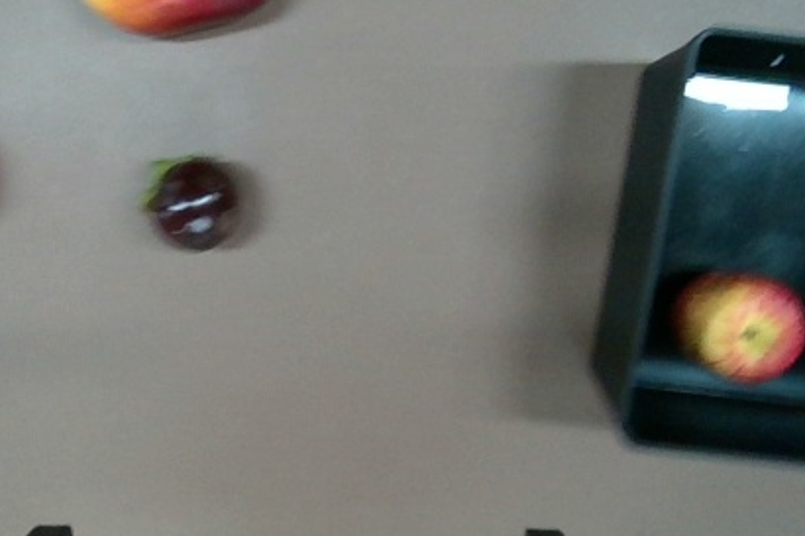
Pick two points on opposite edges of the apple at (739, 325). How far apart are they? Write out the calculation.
Actual span: about 6.8 cm
Opposite edges: (734, 382), (745, 274)
Apparent span = sqrt((745 - 734)^2 + (382 - 274)^2) = 109 px
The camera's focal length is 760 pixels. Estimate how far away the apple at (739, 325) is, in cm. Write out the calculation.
Distance from the camera = focal length * actual span / apparent span = 760 * 6.8 / 109 = 47.4 cm
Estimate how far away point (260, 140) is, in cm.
52.2
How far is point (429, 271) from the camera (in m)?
0.54
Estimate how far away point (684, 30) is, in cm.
49.6
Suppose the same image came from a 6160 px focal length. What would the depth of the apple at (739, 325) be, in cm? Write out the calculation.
Distance from the camera = focal length * actual span / apparent span = 6160 * 6.8 / 109 = 384.3 cm
